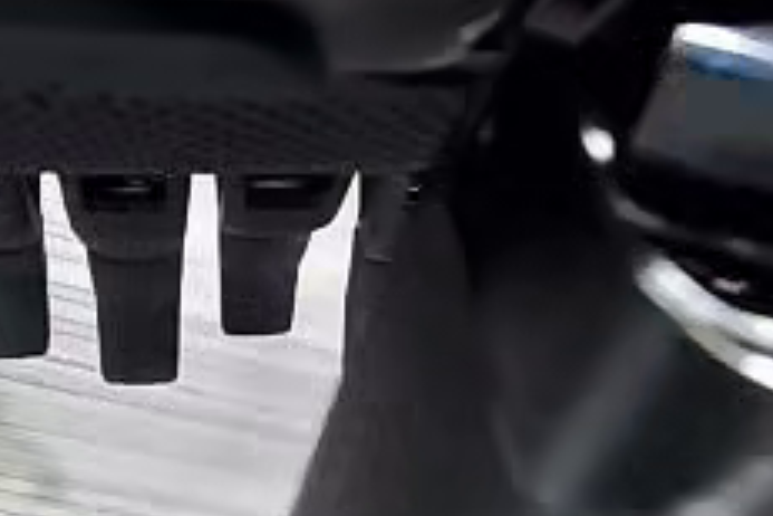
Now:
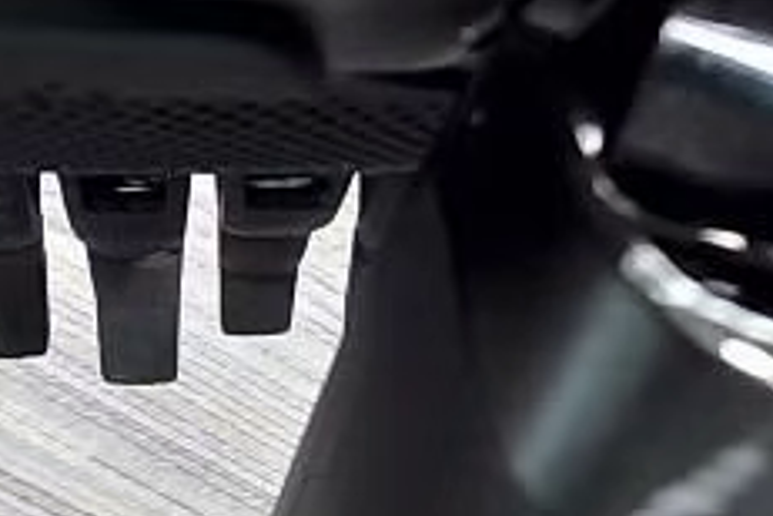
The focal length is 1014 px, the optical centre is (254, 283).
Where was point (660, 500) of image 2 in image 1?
moved
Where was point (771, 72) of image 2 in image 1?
moved
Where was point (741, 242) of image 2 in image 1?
moved
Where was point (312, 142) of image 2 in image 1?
on the gripper
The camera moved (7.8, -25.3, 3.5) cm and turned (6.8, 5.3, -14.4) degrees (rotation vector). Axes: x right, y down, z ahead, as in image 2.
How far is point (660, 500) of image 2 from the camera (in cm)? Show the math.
Match in image 1: it moved, so can't triangulate
Estimated depth ≈ 6.4 cm
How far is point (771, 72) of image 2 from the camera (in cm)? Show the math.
Match in image 1: it moved, so can't triangulate
Estimated depth ≈ 6.2 cm
